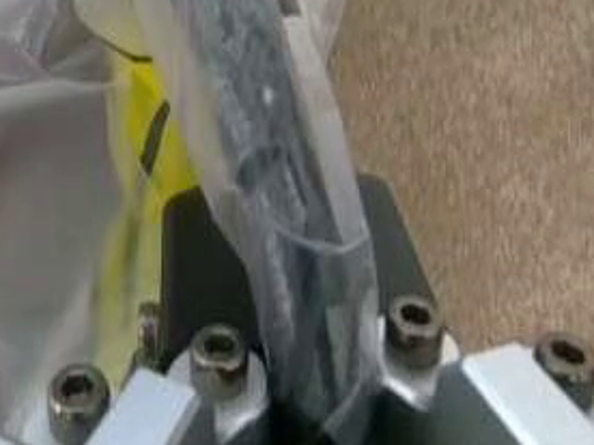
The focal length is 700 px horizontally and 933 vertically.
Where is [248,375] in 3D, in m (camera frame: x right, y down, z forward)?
(-0.007, 0.015, 0.095)

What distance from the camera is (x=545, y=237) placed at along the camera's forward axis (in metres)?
0.43

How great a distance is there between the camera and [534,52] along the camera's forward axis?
45.8 cm

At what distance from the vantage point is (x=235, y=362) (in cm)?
9.3

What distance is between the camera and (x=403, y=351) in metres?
0.10

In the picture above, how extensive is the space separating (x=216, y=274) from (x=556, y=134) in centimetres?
37.5

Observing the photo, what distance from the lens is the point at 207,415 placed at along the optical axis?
84mm

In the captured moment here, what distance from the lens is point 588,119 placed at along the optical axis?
1.442 feet

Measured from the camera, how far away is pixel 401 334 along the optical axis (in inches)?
3.85

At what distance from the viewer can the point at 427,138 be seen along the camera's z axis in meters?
0.46

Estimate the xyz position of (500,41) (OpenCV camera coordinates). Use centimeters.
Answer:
(12.6, -8.6, 46.4)

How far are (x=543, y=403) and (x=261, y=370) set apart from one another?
0.112 ft

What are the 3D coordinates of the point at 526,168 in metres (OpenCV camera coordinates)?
(0.132, -0.025, 0.440)

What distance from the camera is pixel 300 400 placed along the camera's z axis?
0.09 meters
